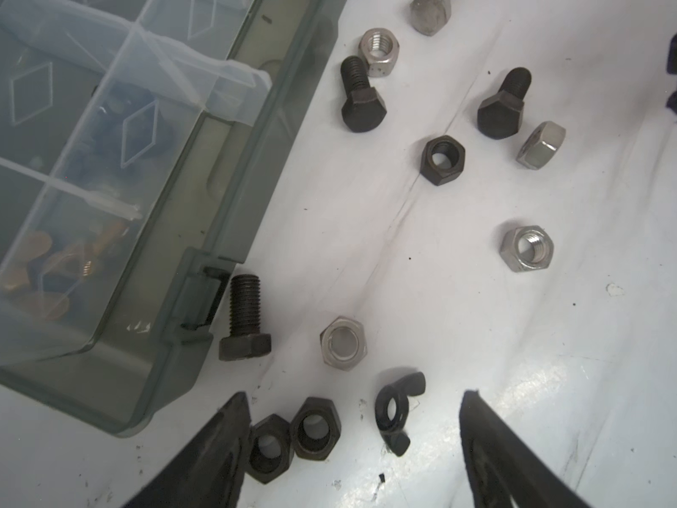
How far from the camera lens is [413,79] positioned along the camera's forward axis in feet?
0.605

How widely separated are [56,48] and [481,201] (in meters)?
0.273

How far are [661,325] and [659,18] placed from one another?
19.9cm

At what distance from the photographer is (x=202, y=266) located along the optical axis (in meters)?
0.127

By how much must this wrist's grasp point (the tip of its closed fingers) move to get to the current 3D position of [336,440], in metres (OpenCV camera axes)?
(-0.006, 0.038, 0.048)

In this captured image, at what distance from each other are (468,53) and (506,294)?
0.152 metres

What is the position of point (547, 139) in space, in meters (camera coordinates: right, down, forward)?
(0.118, -0.060, 0.151)

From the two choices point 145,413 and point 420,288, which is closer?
point 145,413

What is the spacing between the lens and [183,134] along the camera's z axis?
0.575ft

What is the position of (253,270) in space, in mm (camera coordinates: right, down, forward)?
(-49, 9, 172)

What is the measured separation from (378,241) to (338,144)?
64mm

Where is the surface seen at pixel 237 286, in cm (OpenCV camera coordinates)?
(-5.3, 1.6, 15.6)

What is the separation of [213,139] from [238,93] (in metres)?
0.049

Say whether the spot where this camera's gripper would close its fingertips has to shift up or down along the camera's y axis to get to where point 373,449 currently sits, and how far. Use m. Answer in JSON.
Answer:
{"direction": "down", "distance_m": 0.049}

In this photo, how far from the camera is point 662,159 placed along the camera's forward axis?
16.7 cm

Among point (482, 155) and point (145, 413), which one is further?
point (482, 155)

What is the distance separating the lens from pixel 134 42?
0.129 metres

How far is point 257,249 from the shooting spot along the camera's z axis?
17.3 cm

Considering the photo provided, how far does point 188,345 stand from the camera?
135 millimetres

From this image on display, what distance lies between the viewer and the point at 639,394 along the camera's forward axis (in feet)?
0.491

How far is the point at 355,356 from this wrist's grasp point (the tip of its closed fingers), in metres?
0.054

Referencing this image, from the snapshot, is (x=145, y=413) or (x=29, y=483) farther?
(x=29, y=483)

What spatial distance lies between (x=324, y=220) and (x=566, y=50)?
199mm

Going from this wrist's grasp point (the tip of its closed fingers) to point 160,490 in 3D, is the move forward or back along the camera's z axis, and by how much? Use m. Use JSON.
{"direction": "back", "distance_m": 0.032}

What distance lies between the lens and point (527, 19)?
18.7 cm
